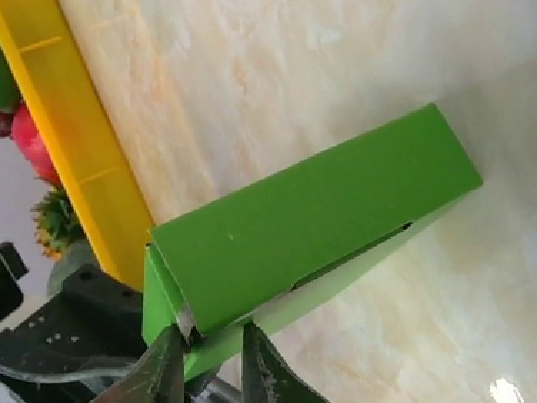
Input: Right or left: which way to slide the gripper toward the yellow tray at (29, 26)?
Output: Confirmed: left.
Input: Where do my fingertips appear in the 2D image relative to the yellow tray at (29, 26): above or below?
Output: In the 2D image, the fingertips are below the yellow tray at (29, 26).
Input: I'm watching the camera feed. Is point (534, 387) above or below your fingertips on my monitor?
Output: In the photo, point (534, 387) is below the fingertips.
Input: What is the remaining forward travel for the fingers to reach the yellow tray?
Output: Still 39.0 centimeters.
